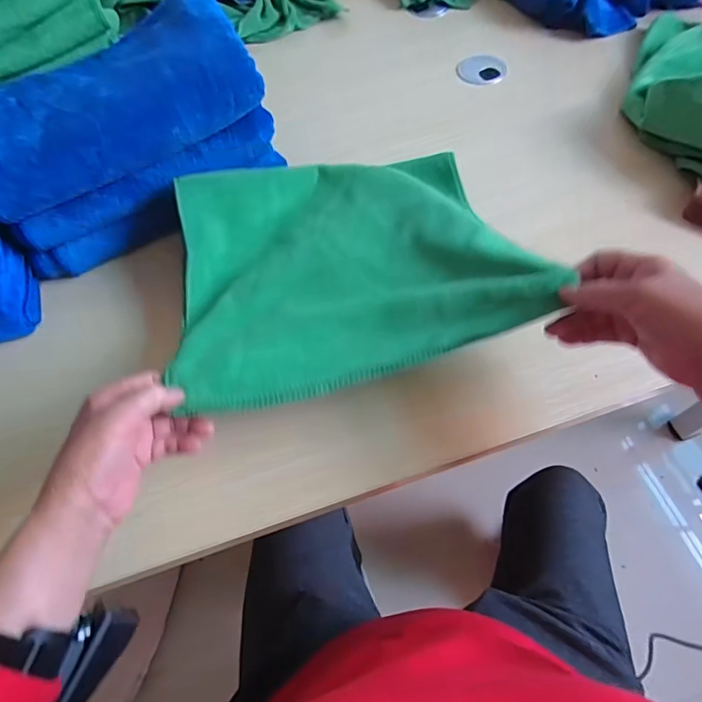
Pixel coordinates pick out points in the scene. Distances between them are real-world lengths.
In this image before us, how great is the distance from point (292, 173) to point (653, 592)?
3.652 ft

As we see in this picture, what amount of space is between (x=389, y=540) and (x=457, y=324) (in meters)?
0.945

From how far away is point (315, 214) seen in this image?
1.628ft

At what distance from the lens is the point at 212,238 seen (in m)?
0.465

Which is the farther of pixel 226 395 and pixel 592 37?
pixel 592 37

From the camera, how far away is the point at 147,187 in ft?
1.595

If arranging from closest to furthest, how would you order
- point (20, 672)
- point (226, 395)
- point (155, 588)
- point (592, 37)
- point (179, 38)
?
point (20, 672) → point (226, 395) → point (179, 38) → point (592, 37) → point (155, 588)

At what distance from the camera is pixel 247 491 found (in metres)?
0.437

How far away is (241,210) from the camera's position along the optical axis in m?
0.474

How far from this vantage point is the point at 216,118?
45.4cm

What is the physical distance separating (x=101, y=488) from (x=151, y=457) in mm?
71

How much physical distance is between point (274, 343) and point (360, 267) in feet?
0.381

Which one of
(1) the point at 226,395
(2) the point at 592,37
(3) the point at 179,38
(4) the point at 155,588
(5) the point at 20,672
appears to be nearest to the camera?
(5) the point at 20,672

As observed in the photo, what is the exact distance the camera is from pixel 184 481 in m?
0.410

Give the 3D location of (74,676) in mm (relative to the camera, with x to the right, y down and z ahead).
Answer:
(-173, 203, 292)

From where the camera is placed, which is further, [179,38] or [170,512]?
[179,38]

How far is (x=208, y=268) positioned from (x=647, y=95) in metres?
0.547

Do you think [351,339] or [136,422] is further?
[351,339]

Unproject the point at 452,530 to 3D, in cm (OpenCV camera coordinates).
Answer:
(25.3, 44.6, 116.4)

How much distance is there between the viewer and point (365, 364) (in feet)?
1.233

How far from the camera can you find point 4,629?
0.838 feet

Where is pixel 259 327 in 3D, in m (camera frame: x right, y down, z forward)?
(-0.078, -0.020, 0.400)

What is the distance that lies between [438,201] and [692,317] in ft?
0.839
